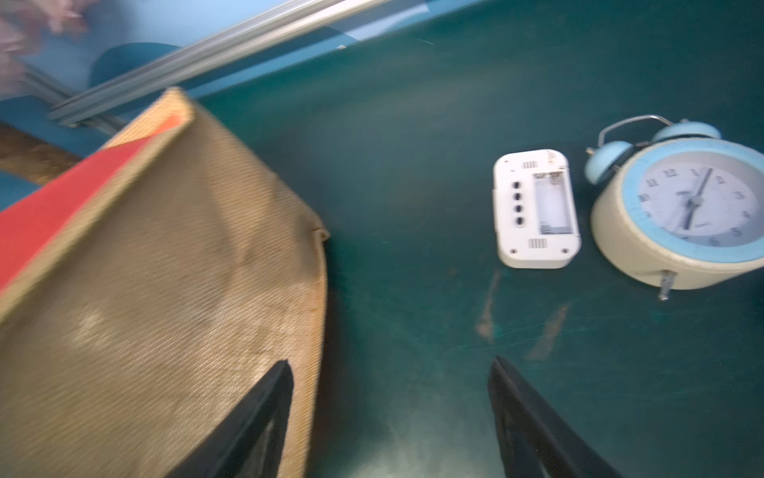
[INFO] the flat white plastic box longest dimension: 9.1 cm.
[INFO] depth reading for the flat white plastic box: 21.0 cm.
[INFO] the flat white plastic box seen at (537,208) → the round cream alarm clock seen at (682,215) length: 7.8 cm.
